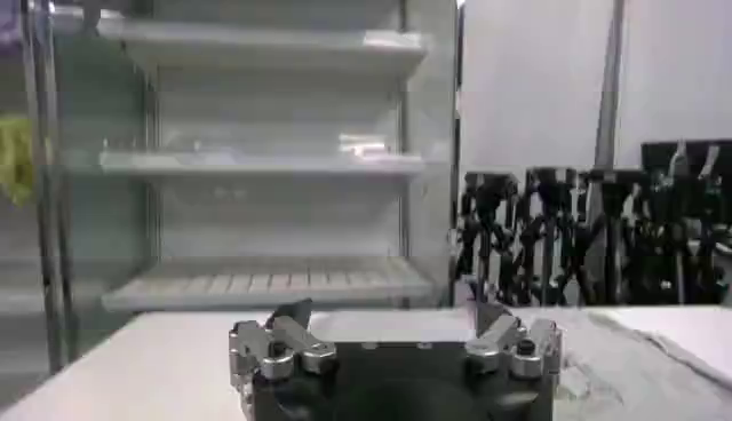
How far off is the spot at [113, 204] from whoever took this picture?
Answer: In this image, the depth of the spot at [113, 204] is roughly 1103 millimetres.
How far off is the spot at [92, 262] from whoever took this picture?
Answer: In this image, the depth of the spot at [92, 262] is roughly 980 millimetres.
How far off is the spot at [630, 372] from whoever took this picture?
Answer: In this image, the depth of the spot at [630, 372] is roughly 528 millimetres.
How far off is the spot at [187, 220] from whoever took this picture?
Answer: In this image, the depth of the spot at [187, 220] is roughly 1349 millimetres.
